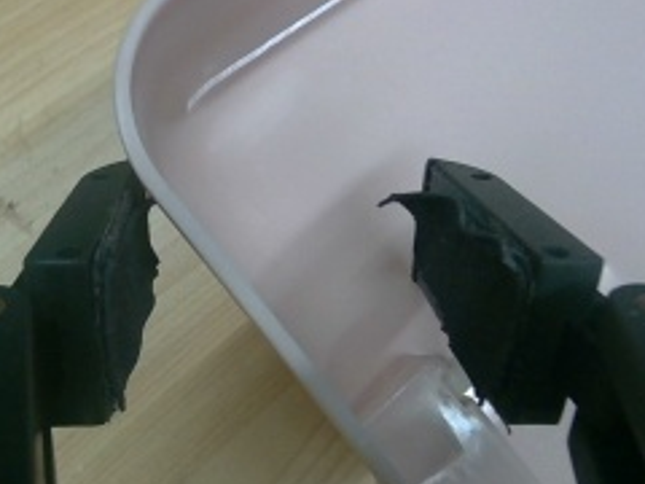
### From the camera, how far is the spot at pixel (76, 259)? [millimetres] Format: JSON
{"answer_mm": 76}

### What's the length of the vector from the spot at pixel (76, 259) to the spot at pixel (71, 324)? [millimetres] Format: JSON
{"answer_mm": 9}

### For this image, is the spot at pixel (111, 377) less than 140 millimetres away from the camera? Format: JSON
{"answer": true}

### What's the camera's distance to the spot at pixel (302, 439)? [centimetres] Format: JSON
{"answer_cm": 20}

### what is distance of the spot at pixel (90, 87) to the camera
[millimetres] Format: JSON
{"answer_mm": 220}

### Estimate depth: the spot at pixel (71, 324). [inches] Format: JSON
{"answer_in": 3}

